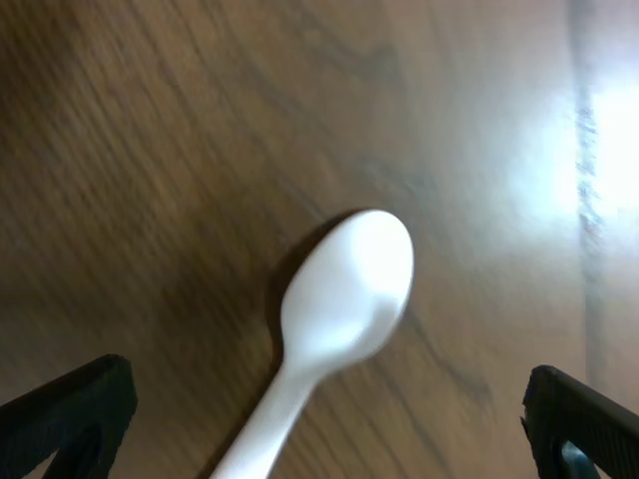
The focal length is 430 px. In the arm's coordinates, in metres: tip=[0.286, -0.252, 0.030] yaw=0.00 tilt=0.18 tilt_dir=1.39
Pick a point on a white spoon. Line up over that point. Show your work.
White spoon: pixel (349, 288)
Going straight down, the gripper lands at: (322, 321)
Error right in the image ≈ 0.008 m
Error up in the image ≈ 0.011 m
Image right, in the arm's axes = (cos(yaw), sin(yaw)) = (cos(0.00), sin(0.00)) = (1.000, 0.000)
Image up, in the arm's axes = (-sin(yaw), cos(yaw)) = (0.000, 1.000)
Move = error right × image right + error up × image up = 0.008 × (1.000, 0.000) + 0.011 × (0.000, 1.000) = (0.008, 0.011) m
Target = tip + move = (0.286, -0.252) + (0.008, 0.011) = (0.294, -0.241) m
Length of the move = √(0.008² + 0.011²) = 0.014 m
Lined up to begin with (within 0.02 m)? 0.014 < 0.02, so yes
